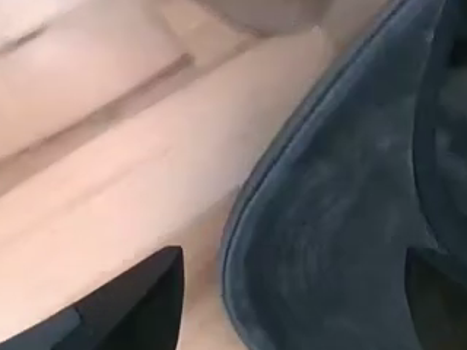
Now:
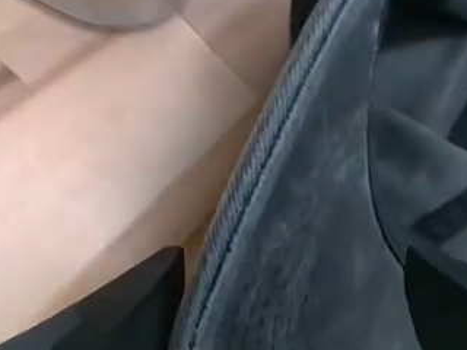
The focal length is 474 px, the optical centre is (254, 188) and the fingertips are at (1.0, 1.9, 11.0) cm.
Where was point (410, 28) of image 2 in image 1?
out of view
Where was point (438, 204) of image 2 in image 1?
out of view
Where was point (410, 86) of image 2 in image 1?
out of view
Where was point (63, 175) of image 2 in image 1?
[215, 133]
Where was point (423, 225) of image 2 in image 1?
out of view
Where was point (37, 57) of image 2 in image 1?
[209, 49]
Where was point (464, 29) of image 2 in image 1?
out of view
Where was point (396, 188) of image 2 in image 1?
[460, 179]
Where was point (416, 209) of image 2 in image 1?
out of view
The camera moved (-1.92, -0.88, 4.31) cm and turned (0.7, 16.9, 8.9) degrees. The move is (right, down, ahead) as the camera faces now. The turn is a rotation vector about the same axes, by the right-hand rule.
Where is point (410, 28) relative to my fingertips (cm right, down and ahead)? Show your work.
Same point in image 1: out of view, so can't triangulate
Depth by eye ≈ 16.6 cm
Right of the camera = (x - centre x) * depth / focal length = (410 - 254) * 16.6 / 474 = 5.5 cm
Down from the camera = (y - centre y) * depth / focal length = (28 - 188) * 16.6 / 474 = -5.6 cm
Offset = (right, down, depth) - fingertips = (5.5, -5.6, 16.6) - (1.0, 1.9, 11.0) = (4.5, -7.5, 5.6) cm
If I closed now, would that point be between the fingertips? no
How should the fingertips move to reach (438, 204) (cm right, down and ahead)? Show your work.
Same point in image 1: out of view, so can't triangulate
Depth by eye ≈ 15.7 cm
Right of the camera = (x - centre x) * depth / focal length = (438 - 254) * 15.7 / 474 = 6.1 cm
Down from the camera = (y - centre y) * depth / focal length = (204 - 188) * 15.7 / 474 = 0.5 cm
Offset = (right, down, depth) - fingertips = (6.1, 0.5, 15.7) - (1.0, 1.9, 11.0) = (5.1, -1.4, 4.7) cm
If I closed now, would that point be between the fingertips? no
